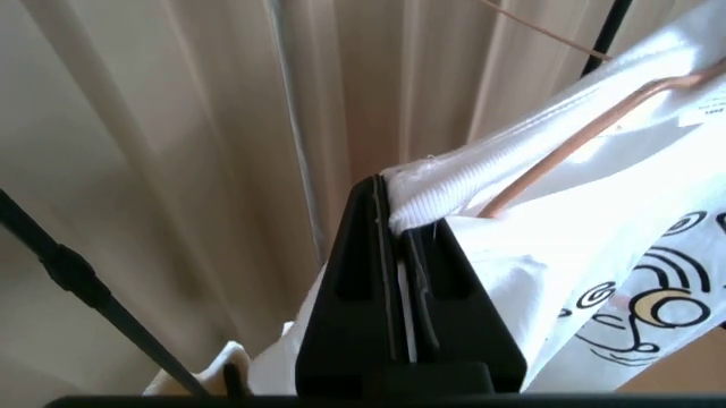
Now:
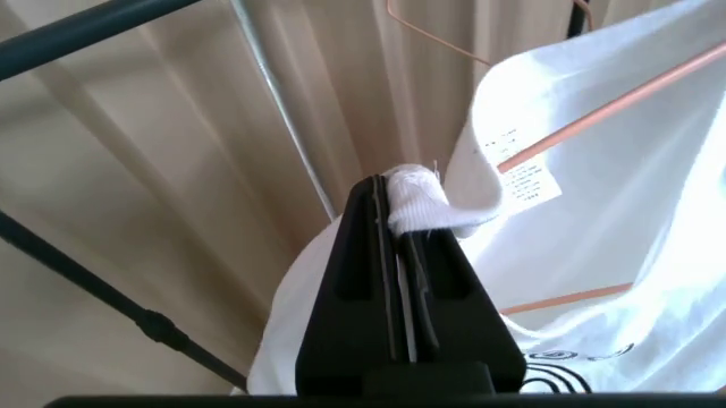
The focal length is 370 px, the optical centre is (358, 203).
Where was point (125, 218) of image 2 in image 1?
[55, 133]
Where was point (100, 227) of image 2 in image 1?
[17, 136]
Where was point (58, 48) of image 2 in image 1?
out of view
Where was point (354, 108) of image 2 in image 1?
[356, 70]
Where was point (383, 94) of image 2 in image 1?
[393, 60]
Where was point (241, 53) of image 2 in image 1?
out of view
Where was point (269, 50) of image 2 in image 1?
out of view
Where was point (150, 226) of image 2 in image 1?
[87, 152]
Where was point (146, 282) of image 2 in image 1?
[69, 224]
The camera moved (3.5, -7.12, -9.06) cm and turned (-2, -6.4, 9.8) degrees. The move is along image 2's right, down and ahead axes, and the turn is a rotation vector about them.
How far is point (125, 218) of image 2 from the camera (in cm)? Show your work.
In image 1: (55, 133)
Lens distortion: small
Corrected for the turn = (55, 133) rotated by (2, 6.4, -9.8) degrees = (110, 171)
Parallax in y = 171 − 218 = -47 px
Pixels from centre = 171 − 203 = -32 px
Depth = (focal length × move down − pixels from centre × move ahead) / parallax = (370 × (-7.12) − (-32) × (-9.06)) / (-47) = (-2634.4 − 289.92) / (-47) = -2924.32 / (-47) = 62.2 cm
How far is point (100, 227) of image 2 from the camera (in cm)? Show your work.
In image 1: (17, 136)
Lens distortion: small
Corrected for the turn = (17, 136) rotated by (2, 6.4, -9.8) degrees = (79, 180)
Parallax in y = 180 − 227 = -47 px
Pixels from centre = 180 − 203 = -23 px
Depth = (focal length × move down − pixels from centre × move ahead) / parallax = (370 × (-7.12) − (-23) × (-9.06)) / (-47) = (-2634.4 − 208.38) / (-47) = -2842.78 / (-47) = 60.5 cm
